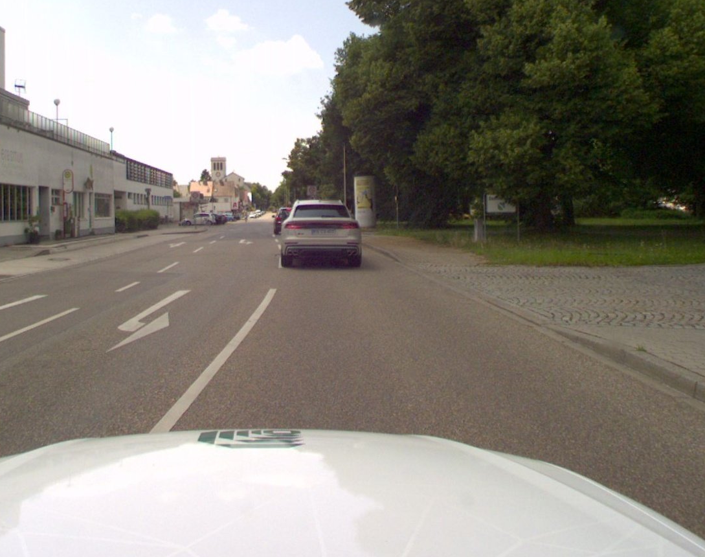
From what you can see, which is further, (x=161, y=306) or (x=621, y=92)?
(x=621, y=92)

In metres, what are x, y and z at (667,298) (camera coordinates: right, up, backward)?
(4.66, -0.21, -10.77)

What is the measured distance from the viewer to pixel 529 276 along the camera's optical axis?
14.0 meters

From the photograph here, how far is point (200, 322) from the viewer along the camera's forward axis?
783cm

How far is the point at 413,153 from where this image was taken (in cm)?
2621

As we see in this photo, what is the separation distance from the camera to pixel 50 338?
706 cm

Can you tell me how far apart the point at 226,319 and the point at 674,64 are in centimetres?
1644

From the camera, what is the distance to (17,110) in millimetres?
24433

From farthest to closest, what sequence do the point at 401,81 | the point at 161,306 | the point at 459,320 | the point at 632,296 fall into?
the point at 401,81 > the point at 632,296 > the point at 161,306 > the point at 459,320

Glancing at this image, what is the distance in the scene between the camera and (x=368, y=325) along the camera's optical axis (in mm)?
8009

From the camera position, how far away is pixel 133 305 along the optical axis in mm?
9453

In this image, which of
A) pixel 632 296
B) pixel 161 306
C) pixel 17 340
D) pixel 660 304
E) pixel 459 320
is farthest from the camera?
pixel 632 296

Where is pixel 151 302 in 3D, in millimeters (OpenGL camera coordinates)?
(-3218, -383, -9680)

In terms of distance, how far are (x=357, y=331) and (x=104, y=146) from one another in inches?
1413

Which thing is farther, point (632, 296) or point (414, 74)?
point (414, 74)

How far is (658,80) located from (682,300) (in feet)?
37.2

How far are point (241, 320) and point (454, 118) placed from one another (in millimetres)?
15900

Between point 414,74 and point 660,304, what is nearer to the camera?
point 660,304

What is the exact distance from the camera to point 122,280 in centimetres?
1332

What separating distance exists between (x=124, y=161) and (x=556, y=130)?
2085 inches

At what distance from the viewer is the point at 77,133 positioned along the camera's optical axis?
108 feet

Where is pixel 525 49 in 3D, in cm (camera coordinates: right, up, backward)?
(526, 712, -2019)

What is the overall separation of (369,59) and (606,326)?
18262mm
